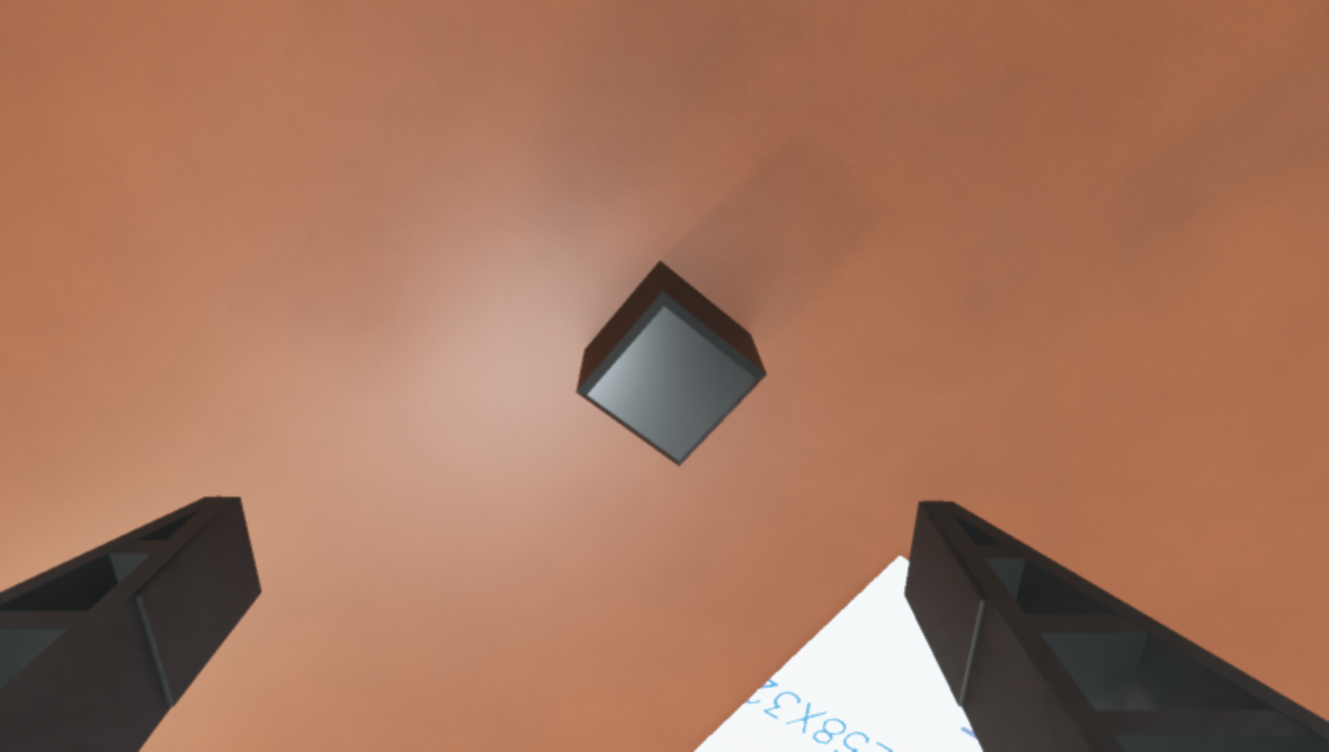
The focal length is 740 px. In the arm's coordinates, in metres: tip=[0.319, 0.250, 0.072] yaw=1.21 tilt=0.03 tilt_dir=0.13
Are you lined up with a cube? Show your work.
Cube: at (669, 365)
Where the gripper would land: (599, 418)
Error right in the image ≈ 0.013 m
Error up in the image ≈ 0.022 m
Image right, in the arm's axes = (cos(yaw), sin(yaw)) = (cos(1.21), sin(1.21)) = (0.353, 0.936)
Image up, in the arm's axes = (-sin(yaw), cos(yaw)) = (-0.936, 0.353)
Move = error right · image right + error up · image up = 0.013 · (0.353, 0.936) + 0.022 · (-0.936, 0.353) = (-0.016, 0.020) m
Target = tip + move = (0.319, 0.250) + (-0.016, 0.020) = (0.303, 0.270) m
Length of the move = √((-0.016)² + 0.020²) = 0.026 m
Lined up (within 0.02 m)? 0.026 ≥ 0.02, so no
